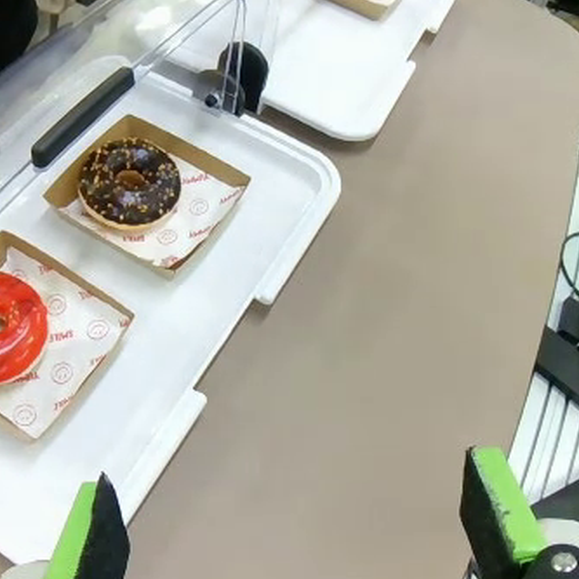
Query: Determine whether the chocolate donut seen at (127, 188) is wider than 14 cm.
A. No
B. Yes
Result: A
